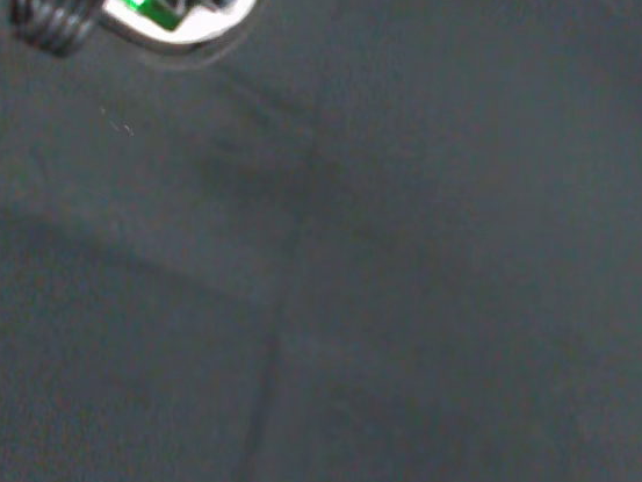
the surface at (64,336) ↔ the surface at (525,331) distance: 29 centimeters.
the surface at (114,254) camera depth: 31 centimeters.
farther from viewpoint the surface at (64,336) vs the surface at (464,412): The surface at (464,412).
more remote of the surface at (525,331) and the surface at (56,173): The surface at (525,331).
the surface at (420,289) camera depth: 42 centimeters.
